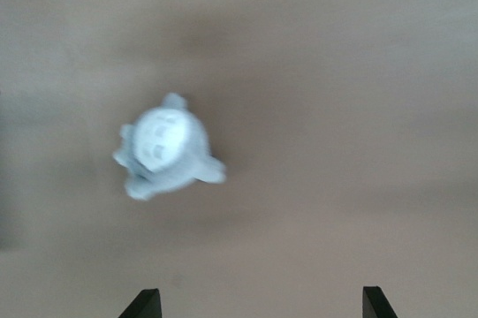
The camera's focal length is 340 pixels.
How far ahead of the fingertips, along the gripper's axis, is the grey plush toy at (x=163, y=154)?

In the gripper's forward direction, the gap from the tips to the grey plush toy at (x=163, y=154) measures 15.4 centimetres.

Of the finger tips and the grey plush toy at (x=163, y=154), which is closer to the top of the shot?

The grey plush toy at (x=163, y=154) is nearer the top of the shot than the finger tips.

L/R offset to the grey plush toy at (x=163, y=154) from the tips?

Measured left/right from the fingertips, the grey plush toy at (x=163, y=154) sits 9.7 centimetres to the left.

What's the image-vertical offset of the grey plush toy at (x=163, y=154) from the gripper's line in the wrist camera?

Aligning the fingers with the grey plush toy at (x=163, y=154), as seen in the wrist camera, takes a vertical move of 5.6 centimetres up.

